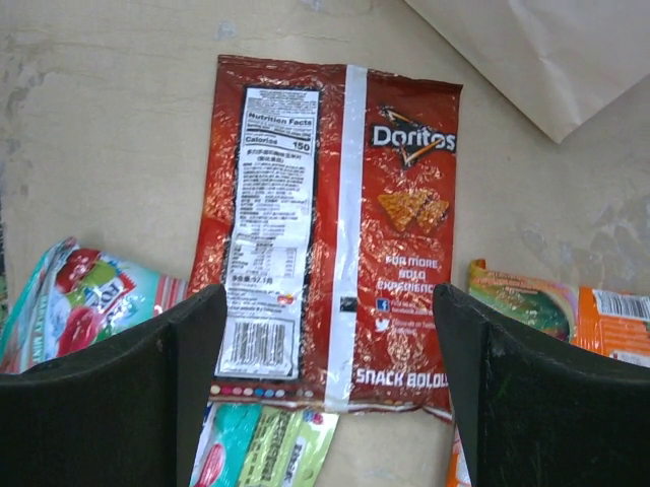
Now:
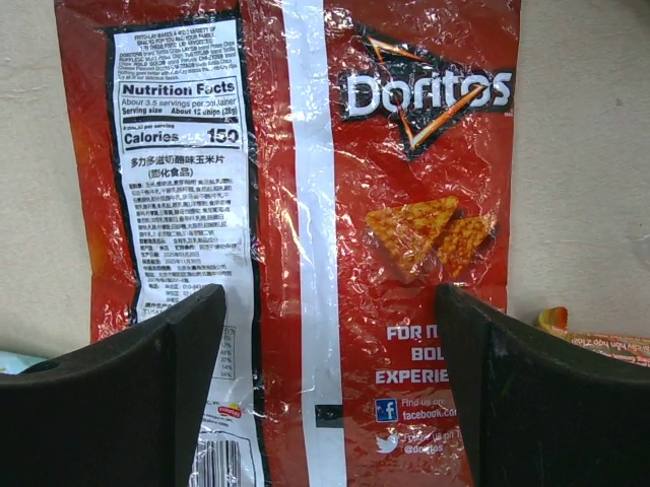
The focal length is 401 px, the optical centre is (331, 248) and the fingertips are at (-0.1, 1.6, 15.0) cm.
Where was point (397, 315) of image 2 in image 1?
[392, 250]
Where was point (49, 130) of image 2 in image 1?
[191, 132]
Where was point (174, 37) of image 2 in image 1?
[282, 94]
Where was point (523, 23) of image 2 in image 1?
[461, 115]
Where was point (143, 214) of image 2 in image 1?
[248, 181]
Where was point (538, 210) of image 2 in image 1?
[469, 208]
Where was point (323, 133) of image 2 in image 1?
[358, 151]
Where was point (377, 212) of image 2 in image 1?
[384, 195]
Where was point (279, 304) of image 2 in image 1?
[324, 238]
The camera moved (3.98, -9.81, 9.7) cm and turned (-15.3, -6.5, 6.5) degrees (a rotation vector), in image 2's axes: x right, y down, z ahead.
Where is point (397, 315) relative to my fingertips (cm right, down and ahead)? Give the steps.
Match in image 1: (392, 250)
Lens distortion: small
Corrected for the turn = (392, 250) rotated by (15.3, 6.5, -6.5) degrees = (437, 129)
Parallax in y = 129 − 315 = -186 px
Pixels from centre = 129 − 248 = -119 px
Depth = (focal length × move down − pixels from centre × move ahead) / parallax = (401 × (-9.81) − (-119) × 9.7) / (-186) = (-3933.81 − (-1154.3)) / (-186) = -2779.51 / (-186) = 14.9 cm
Right of the camera = (x − centre x) × depth / focal length = (397 − 331) × 14.9 / 401 = 2.5 cm
Down from the camera = (y − centre y) × depth / focal length = (315 − 248) × 14.9 / 401 = 2.5 cm
From the fingertips = (right, down, depth) − fingertips = (2.5, 2.5, 14.9) − (-0.1, 1.6, 15.0) = (2.6, 0.9, -0.1) cm
If I closed now, would that point be between the fingertips? maybe
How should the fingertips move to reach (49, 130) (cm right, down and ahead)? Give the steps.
Match in image 1: (191, 132)
Lens distortion: small
Corrected for the turn = (191, 132) rotated by (15.3, 6.5, -6.5) degrees = (208, 27)
Parallax in x = 208 − 49 = 159 px
Pixels from centre = 208 − 331 = -123 px
Depth = (focal length × move right − pixels from centre × move ahead) / parallax = (401 × 3.98 − (-123) × 9.7) / 159 = (1595.98 − (-1193.1)) / 159 = 2789.08 / 159 = 17.5 cm
Right of the camera ≈ -12.6 cm
Down from the camera ≈ -5.3 cm
From the fingertips = (right, down, depth) − fingertips = (-12.6, -5.3, 17.5) − (-0.1, 1.6, 15.0) = (-12.5, -6.9, 2.5) cm
If I closed now, would that point be between the fingertips? no
